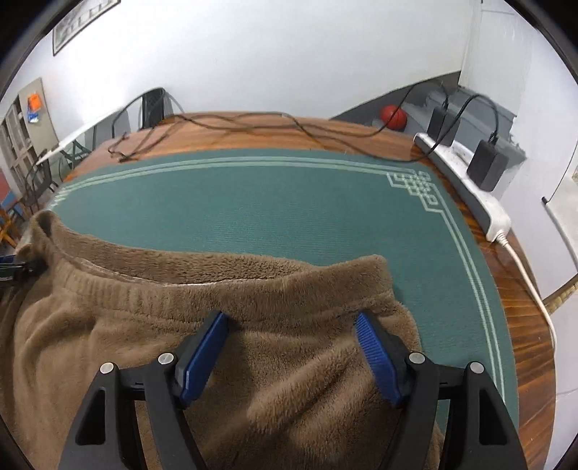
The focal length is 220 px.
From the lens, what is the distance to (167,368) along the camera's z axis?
0.06m

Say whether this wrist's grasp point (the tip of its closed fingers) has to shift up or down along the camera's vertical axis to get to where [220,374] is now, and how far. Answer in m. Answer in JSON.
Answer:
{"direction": "down", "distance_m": 0.028}

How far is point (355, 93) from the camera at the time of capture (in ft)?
4.25

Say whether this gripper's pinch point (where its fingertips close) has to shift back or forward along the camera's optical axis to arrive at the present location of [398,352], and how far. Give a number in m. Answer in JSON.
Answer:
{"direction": "back", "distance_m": 0.053}

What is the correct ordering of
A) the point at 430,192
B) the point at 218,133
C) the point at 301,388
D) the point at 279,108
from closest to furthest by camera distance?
the point at 301,388 → the point at 430,192 → the point at 218,133 → the point at 279,108

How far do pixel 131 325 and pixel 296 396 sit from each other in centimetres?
11.3

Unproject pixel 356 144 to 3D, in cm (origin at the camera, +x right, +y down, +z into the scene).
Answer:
(10.5, -18.3, 32.4)

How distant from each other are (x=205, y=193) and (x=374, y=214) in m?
0.19

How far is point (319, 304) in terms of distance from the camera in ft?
0.38

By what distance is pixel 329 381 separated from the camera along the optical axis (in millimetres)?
98

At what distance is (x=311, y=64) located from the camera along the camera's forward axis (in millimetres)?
1144

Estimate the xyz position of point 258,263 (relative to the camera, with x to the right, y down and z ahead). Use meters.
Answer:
(-0.021, 0.005, 0.138)

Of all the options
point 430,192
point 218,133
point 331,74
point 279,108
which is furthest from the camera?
point 279,108

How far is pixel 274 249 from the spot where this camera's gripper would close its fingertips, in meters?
0.07

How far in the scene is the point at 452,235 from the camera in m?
0.21

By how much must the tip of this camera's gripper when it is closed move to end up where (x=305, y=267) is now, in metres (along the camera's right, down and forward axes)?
(0.007, -0.029, 0.011)

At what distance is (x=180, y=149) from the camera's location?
0.32 m

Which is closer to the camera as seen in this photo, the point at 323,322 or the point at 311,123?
the point at 323,322

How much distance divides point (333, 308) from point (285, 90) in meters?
1.73

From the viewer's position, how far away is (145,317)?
0.381 ft

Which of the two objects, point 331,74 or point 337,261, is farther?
point 331,74

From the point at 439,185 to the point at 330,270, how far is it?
274 mm

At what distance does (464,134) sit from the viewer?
2.933 feet

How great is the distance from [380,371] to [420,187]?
0.882 ft

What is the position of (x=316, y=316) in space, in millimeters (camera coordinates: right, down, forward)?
(13, 33, 116)

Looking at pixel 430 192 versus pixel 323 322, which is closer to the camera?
pixel 323 322

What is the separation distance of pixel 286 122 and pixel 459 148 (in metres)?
0.34
